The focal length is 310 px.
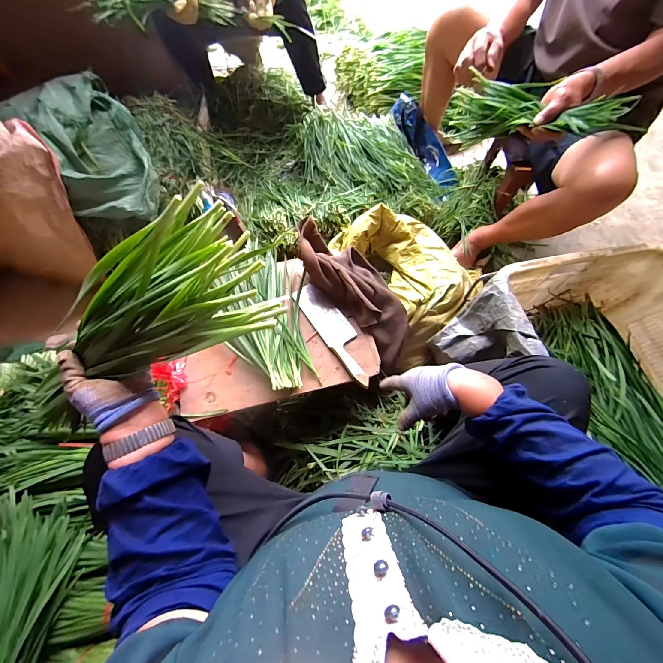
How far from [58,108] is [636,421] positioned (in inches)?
66.61

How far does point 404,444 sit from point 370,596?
513mm

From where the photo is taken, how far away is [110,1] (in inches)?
28.25

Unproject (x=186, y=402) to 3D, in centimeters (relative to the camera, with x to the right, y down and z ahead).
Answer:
(-31.9, 15.6, 68.0)

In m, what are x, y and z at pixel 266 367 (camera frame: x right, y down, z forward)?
(-0.132, 0.073, 0.632)

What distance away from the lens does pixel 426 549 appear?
0.817 ft

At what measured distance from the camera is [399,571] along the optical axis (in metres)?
0.241

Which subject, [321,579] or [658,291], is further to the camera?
[658,291]

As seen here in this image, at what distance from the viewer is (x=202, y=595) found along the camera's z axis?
315mm

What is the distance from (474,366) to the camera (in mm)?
664

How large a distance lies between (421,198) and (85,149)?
3.482ft

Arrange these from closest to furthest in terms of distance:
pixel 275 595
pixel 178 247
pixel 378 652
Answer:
pixel 378 652 < pixel 275 595 < pixel 178 247

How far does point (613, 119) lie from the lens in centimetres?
55.7

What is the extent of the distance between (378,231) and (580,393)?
59.8 cm

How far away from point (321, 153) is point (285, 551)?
123.9cm

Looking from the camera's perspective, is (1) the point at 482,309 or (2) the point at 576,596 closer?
(2) the point at 576,596

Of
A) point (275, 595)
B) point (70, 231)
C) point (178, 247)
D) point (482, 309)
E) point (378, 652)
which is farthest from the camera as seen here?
point (70, 231)

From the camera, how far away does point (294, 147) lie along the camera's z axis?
1.296 m

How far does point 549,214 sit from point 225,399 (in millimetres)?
924

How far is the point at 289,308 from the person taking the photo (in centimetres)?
73.8

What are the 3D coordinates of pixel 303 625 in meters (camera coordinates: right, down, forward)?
(-0.019, 0.204, 0.214)

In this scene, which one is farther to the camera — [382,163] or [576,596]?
[382,163]

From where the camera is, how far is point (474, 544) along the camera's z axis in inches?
9.87
